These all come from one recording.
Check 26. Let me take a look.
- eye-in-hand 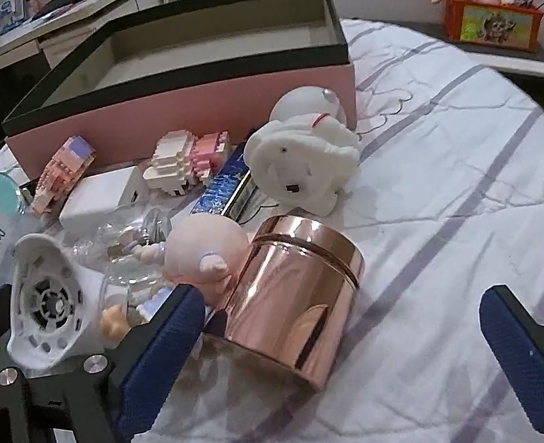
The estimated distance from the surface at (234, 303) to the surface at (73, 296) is 8 cm.
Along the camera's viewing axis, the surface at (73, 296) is 14 cm out.
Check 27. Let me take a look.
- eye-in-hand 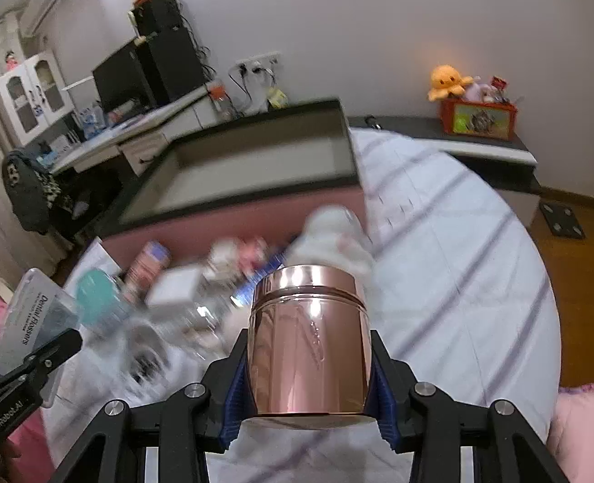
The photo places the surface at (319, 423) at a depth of 8 cm.
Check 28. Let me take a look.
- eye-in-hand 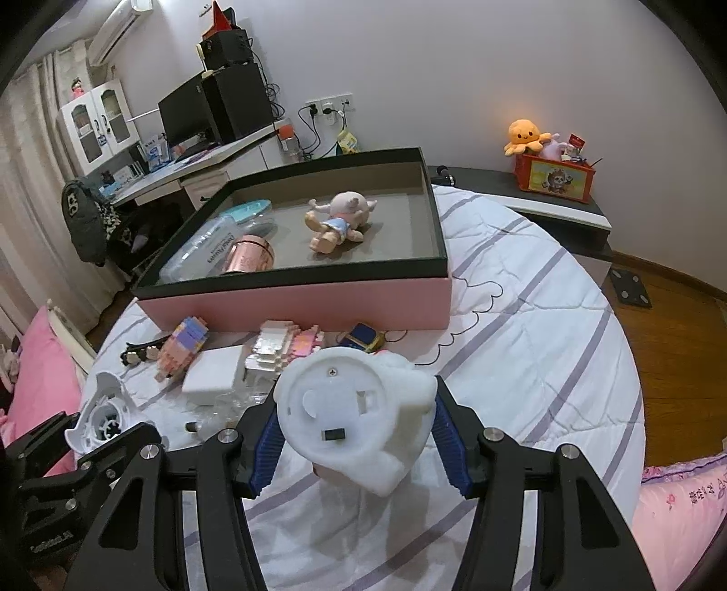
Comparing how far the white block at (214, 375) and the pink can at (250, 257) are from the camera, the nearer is the white block.
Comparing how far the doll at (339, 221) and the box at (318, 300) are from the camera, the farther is the doll.
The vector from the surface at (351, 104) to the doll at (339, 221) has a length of 119 cm.
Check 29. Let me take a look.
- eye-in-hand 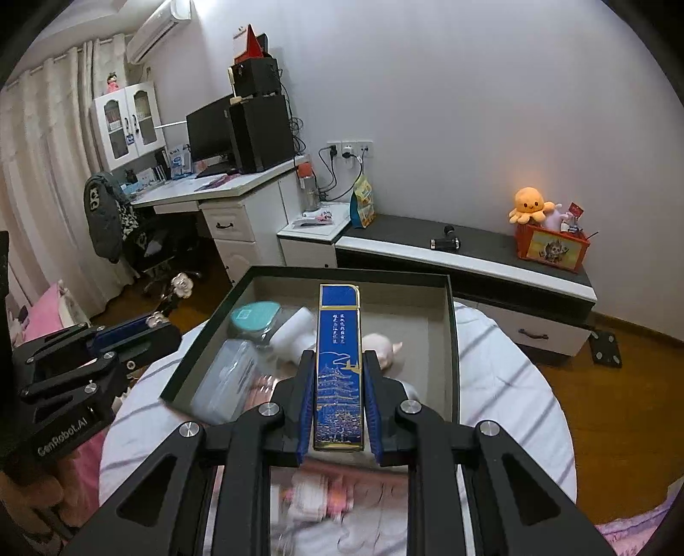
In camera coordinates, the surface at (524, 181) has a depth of 88 cm.
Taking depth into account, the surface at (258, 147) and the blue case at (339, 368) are 122 cm apart.
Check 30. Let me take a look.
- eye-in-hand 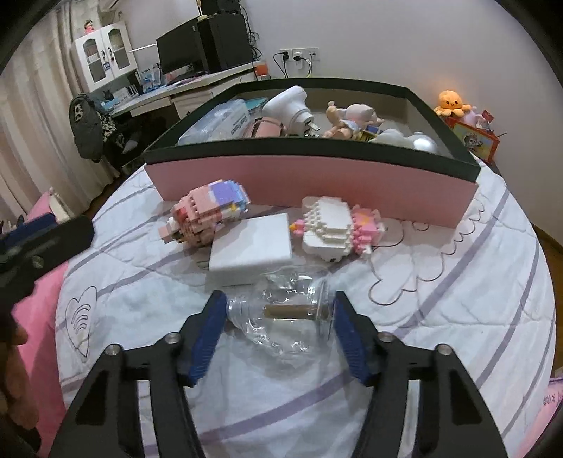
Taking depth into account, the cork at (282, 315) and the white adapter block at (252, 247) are 4 cm apart.
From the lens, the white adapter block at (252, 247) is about 13 cm away.
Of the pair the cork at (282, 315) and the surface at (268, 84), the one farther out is the surface at (268, 84).
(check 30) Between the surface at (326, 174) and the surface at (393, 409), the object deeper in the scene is the surface at (326, 174).
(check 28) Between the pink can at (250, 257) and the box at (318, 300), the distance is 8 cm.
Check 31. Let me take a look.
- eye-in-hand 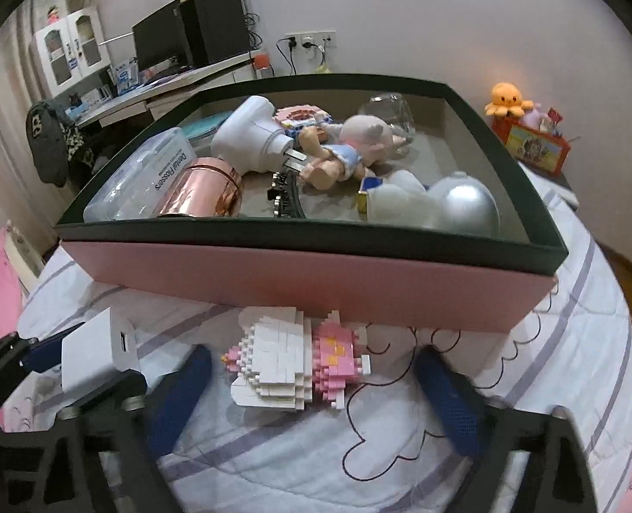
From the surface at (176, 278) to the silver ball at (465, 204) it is 14 cm.
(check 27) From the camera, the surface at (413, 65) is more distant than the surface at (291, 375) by 93 cm.
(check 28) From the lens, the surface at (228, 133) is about 97 cm away.
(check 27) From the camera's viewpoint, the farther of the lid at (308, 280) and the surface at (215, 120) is the surface at (215, 120).
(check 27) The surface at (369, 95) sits 119 cm from the camera.
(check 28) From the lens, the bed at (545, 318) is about 17 cm away.
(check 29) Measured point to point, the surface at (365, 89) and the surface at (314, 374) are 129 cm apart.
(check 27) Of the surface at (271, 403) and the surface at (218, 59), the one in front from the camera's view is the surface at (271, 403).
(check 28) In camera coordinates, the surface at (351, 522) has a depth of 11 cm.
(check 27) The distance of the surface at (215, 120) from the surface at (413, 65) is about 101 cm.
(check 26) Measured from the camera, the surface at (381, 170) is 19 cm away.
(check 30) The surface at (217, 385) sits 9 cm from the camera.
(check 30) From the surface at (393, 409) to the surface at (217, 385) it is 9 cm.
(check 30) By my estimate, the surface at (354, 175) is 13 cm from the camera.
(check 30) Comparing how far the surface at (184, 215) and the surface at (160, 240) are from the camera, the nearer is the surface at (184, 215).
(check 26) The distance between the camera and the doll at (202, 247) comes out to 14 cm.
